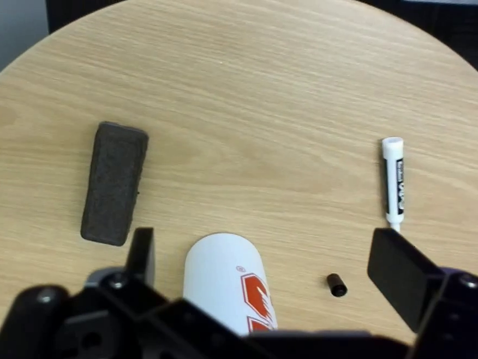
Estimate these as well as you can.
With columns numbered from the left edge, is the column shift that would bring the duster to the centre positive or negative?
Positive.

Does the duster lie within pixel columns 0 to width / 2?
Yes.

